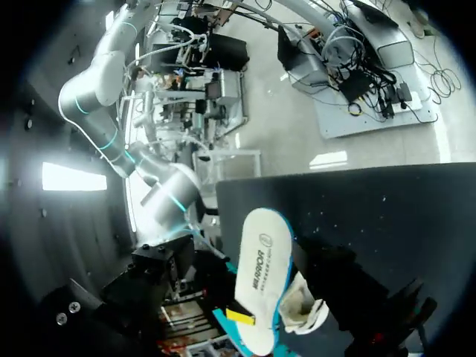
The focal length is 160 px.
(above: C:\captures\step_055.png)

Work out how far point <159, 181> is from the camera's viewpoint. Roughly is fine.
Roughly 340mm
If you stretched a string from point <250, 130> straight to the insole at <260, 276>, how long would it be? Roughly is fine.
Roughly 1760mm
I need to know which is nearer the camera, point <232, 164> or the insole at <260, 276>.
The insole at <260, 276>
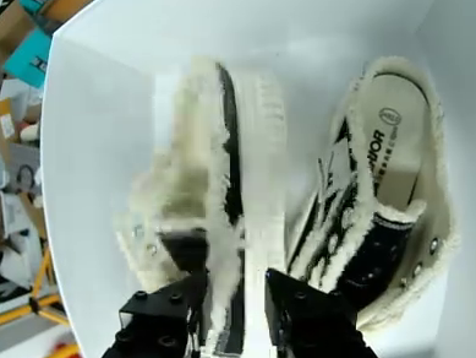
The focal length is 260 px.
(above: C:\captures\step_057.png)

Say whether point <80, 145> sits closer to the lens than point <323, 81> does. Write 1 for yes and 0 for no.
1
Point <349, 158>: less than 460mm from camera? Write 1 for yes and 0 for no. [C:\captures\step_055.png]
0
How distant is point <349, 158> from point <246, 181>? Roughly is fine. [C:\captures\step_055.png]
Roughly 742mm
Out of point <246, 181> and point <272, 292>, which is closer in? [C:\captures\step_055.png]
Point <272, 292>
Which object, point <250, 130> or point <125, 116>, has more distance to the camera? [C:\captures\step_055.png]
Point <125, 116>
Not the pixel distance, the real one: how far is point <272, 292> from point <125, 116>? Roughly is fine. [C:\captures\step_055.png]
Roughly 5565mm
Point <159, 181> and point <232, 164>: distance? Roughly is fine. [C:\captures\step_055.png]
Roughly 1845mm
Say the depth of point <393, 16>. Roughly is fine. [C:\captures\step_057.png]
Roughly 159mm
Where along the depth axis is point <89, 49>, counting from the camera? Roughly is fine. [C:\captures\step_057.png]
Roughly 176mm
